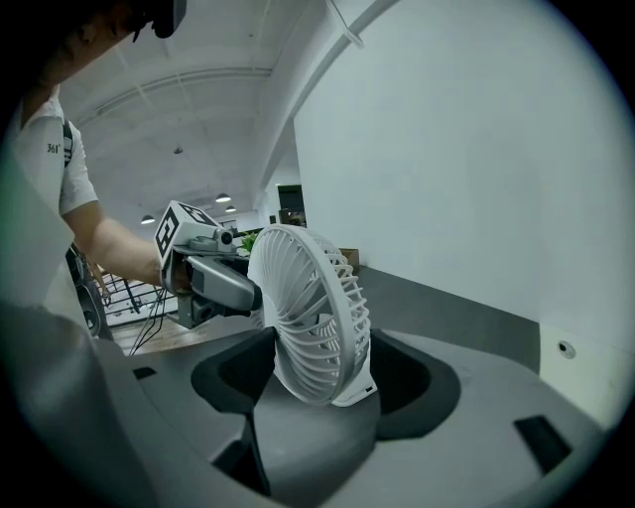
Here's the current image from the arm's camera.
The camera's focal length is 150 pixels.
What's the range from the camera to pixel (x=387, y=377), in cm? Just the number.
6.4
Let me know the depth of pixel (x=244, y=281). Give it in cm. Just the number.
12.5
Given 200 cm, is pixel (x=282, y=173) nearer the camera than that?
No.
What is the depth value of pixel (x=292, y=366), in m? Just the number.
0.090
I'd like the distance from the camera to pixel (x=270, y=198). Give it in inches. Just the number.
167.1
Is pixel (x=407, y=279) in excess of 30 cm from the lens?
Yes.
